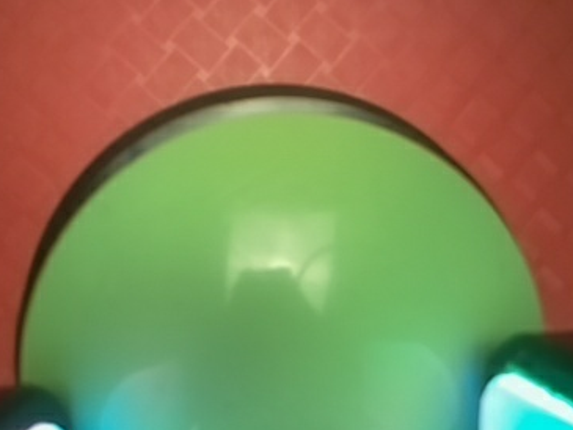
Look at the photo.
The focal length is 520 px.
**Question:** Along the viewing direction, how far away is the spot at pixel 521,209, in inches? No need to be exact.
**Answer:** Around 4 inches

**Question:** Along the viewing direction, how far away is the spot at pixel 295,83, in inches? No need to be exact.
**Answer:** Around 4 inches

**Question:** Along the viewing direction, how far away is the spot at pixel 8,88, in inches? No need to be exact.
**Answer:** Around 4 inches

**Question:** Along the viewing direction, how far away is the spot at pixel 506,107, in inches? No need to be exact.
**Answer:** Around 4 inches

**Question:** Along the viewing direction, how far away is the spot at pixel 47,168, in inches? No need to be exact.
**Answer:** Around 4 inches

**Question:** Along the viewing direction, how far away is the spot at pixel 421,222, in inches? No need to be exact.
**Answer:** Around 3 inches

